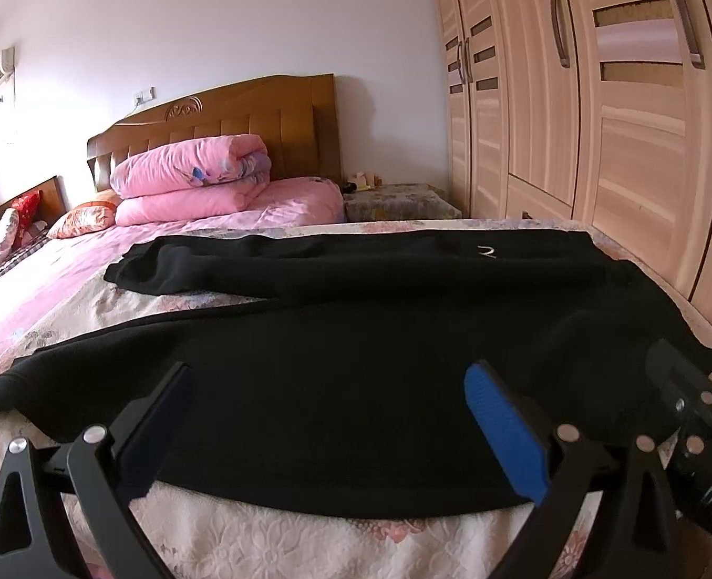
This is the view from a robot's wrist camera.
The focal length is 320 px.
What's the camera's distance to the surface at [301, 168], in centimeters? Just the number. 159.3
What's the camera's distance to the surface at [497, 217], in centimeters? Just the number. 113.0
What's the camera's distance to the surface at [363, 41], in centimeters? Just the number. 137.7
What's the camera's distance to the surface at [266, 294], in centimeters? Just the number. 38.5
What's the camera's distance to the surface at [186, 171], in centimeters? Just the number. 108.2
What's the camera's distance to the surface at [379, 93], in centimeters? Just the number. 153.0
